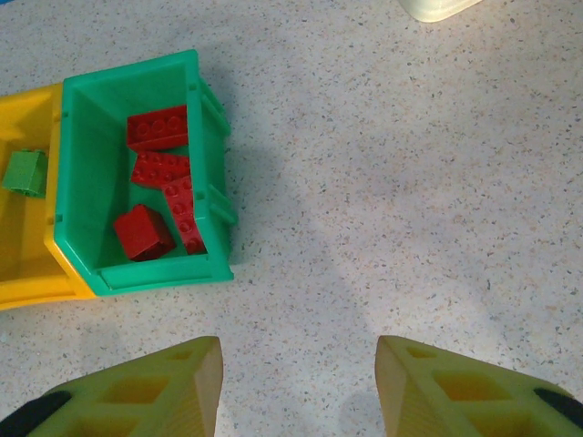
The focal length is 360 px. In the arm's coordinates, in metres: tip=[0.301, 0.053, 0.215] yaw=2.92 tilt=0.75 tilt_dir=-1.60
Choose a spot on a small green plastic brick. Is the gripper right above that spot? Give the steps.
Small green plastic brick: pixel (25, 177)
Where the gripper would land: (342, 332)
Gap right in the picture: about -0.292 m
Gap up in the picture: about 0.143 m
Picture right, in the arm's axes = (cos(yaw), sin(yaw)) = (cos(2.92), sin(2.92)) = (-0.976, 0.220)
Picture up, in the arm's axes = (-sin(yaw), cos(yaw)) = (-0.220, -0.976)
Move = gap right * picture right + gap up * picture up = -0.292 * (-0.976, 0.220) + 0.143 * (-0.220, -0.976) = (0.254, -0.204) m
New position = tip + move = (0.301, 0.053) + (0.254, -0.204) = (0.555, -0.151) m
Length of the move = sqrt(0.254^2 + (-0.204)^2) = 0.326 m
Lined up (within 0.02 m)? 0.326 >= 0.02, so no
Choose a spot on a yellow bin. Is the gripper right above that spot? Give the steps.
Yellow bin: pixel (53, 282)
Where the gripper would land: (342, 332)
Gap right in the picture: about -0.236 m
Gap up in the picture: about 0.042 m
Picture right, in the arm's axes = (cos(yaw), sin(yaw)) = (cos(2.92), sin(2.92)) = (-0.976, 0.220)
Picture up, in the arm's axes = (-sin(yaw), cos(yaw)) = (-0.220, -0.976)
Move = gap right * picture right + gap up * picture up = -0.236 * (-0.976, 0.220) + 0.042 * (-0.220, -0.976) = (0.221, -0.093) m
New position = tip + move = (0.301, 0.053) + (0.221, -0.093) = (0.522, -0.040) m
Length of the move = sqrt(0.221^2 + (-0.093)^2) = 0.240 m
Lined up (within 0.02 m)? 0.240 >= 0.02, so no
